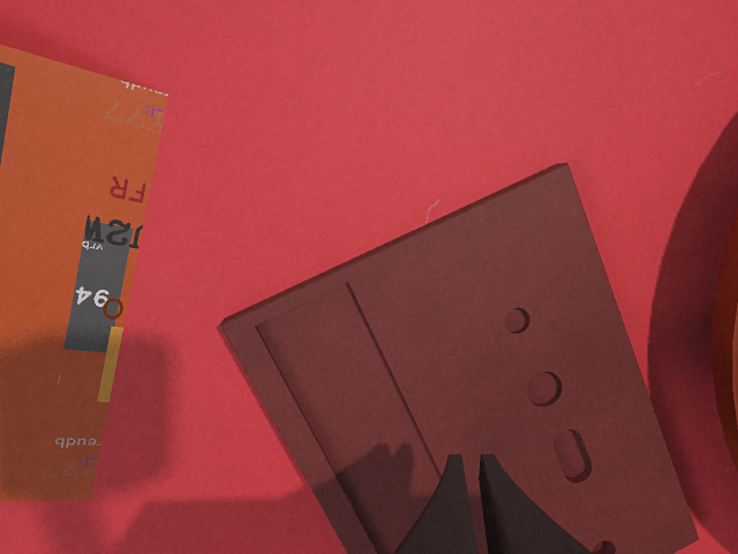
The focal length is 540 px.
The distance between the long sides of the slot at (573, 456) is 1.2 centimeters.
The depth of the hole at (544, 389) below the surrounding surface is 0.3 centimeters.
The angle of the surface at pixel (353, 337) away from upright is 90 deg.
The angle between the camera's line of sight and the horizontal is 78 deg.
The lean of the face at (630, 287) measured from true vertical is 90 deg.
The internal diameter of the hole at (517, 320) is 1.0 centimeters.
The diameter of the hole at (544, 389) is 1.4 centimeters.
